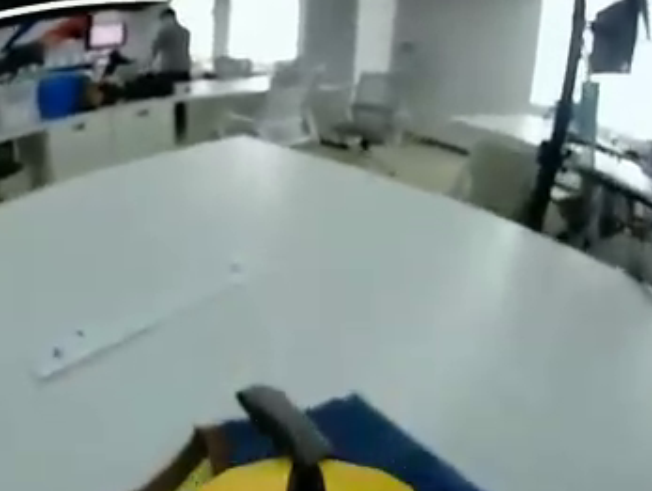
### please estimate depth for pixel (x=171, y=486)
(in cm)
21.2 cm.

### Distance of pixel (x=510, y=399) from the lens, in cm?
31.0 cm.

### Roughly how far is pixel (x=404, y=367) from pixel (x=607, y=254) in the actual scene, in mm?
1743 mm.

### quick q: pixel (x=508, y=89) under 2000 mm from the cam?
No.

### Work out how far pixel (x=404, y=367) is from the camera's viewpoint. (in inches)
13.4 in.

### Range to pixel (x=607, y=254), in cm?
154.2 cm.

